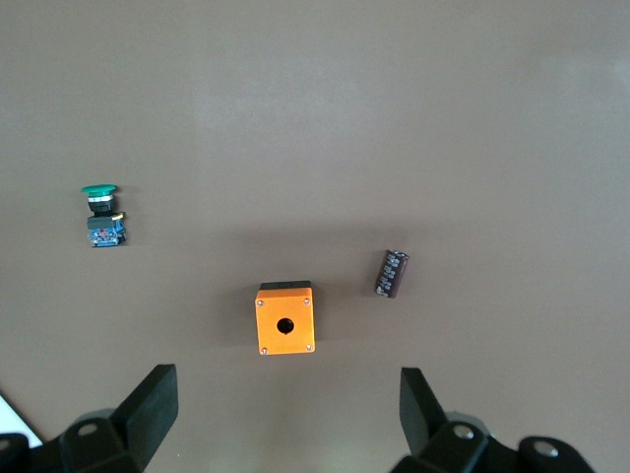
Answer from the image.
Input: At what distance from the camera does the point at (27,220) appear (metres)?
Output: Maybe 0.508 metres.
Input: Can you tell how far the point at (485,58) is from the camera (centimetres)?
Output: Its depth is about 48.3 centimetres.
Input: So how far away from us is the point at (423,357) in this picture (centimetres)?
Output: Approximately 57.4 centimetres.
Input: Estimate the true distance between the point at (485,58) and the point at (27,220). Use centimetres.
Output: approx 64.1 centimetres
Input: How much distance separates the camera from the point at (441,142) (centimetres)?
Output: That's 50.5 centimetres.
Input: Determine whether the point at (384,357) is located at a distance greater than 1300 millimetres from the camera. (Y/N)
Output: N
